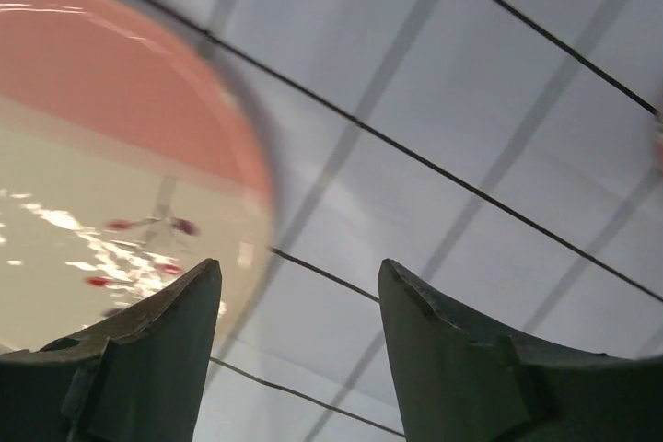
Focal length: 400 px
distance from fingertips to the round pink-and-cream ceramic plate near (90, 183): 12.4 centimeters
